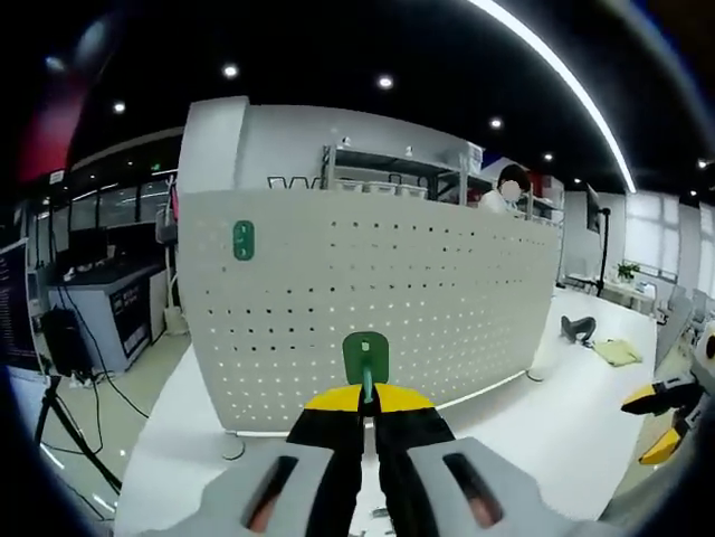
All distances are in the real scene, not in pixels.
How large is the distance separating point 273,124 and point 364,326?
9.271 ft

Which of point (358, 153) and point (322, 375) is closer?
point (322, 375)

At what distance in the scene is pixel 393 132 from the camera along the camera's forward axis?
2.653 m

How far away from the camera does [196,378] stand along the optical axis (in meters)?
0.399

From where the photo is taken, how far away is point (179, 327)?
1.868 metres

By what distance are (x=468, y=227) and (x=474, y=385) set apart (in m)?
0.320

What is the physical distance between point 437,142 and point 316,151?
1.700m

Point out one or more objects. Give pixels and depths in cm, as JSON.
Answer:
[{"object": "white perforated mounting plate", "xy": [447, 302], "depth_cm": 33.6}, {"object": "green hook", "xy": [365, 360], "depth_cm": 11.8}]

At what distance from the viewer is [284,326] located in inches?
10.76

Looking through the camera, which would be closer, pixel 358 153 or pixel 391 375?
pixel 391 375

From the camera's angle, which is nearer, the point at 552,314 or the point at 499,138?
the point at 552,314

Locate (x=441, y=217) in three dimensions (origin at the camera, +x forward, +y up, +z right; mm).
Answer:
(303, 77, 106)

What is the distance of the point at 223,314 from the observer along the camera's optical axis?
0.248m

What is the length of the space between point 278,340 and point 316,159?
262.3 cm

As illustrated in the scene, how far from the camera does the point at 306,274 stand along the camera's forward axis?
268 millimetres

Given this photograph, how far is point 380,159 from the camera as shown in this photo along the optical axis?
226.9 centimetres

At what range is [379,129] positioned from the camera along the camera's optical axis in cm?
259.0

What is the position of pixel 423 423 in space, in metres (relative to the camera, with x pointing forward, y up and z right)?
(0.065, -0.049, 0.020)
